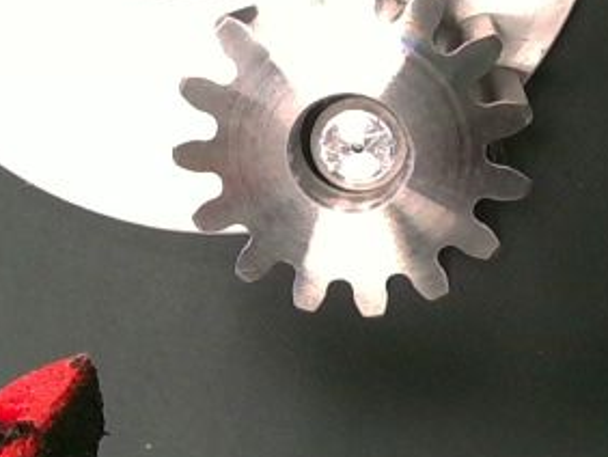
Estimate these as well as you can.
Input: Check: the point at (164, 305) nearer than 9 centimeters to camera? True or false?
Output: False
